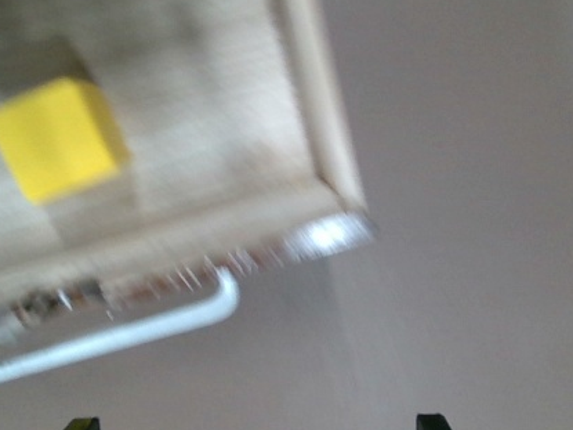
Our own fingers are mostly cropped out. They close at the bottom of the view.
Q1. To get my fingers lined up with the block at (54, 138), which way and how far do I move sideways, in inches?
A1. Estimate: 4.3in to the left.

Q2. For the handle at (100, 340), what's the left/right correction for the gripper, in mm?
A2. Estimate: 99mm to the left.

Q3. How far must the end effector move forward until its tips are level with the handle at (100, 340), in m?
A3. 0.140m from the fingertips.

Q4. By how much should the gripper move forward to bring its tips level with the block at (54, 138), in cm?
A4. 11.6cm forward.

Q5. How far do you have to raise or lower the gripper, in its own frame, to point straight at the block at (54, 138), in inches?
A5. You'd move 3.7in up.

